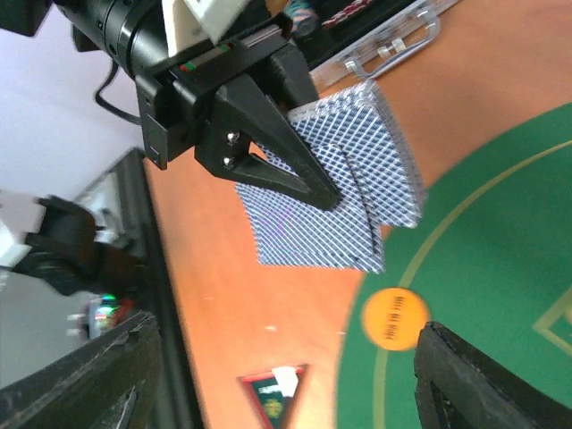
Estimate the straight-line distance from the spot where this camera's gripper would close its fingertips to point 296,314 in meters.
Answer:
0.240

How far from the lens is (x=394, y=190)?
158mm

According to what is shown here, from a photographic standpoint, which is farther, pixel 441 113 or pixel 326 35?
pixel 326 35

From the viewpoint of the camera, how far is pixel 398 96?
1.274 ft

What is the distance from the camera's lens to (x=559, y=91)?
0.296m

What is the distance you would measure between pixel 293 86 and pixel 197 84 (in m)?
0.051

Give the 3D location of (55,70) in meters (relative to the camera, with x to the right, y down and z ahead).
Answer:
(-0.360, -0.223, 0.541)

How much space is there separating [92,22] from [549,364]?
13.33 inches

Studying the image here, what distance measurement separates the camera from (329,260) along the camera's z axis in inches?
7.96

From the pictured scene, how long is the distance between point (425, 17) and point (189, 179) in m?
0.373

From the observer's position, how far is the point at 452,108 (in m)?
0.344

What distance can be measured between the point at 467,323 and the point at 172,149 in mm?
231

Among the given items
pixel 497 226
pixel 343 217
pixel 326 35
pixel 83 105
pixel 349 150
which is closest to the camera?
pixel 349 150

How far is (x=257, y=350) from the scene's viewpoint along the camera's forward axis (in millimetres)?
330

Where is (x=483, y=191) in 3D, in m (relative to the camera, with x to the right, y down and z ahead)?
(0.164, -0.018, 0.288)

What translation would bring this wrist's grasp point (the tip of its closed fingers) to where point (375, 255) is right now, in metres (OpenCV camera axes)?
(0.045, -0.011, 0.084)

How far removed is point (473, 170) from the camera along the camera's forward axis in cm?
30.2

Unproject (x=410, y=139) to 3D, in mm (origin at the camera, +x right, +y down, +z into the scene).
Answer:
(126, -74, 352)

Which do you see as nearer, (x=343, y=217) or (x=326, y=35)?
(x=343, y=217)

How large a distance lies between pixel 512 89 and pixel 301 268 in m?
0.259

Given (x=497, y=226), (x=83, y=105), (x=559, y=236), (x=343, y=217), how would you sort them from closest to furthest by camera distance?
(x=343, y=217) < (x=559, y=236) < (x=497, y=226) < (x=83, y=105)

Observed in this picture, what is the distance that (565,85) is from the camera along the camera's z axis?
29.6 cm

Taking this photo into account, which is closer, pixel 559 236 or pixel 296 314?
pixel 559 236

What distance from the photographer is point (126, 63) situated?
0.192 metres

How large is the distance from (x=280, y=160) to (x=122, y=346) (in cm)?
13.4

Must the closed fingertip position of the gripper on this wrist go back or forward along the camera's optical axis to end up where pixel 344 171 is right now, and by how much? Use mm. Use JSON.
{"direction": "forward", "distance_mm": 74}

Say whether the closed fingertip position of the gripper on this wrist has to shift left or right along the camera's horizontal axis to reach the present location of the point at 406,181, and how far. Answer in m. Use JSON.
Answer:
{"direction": "right", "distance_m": 0.051}
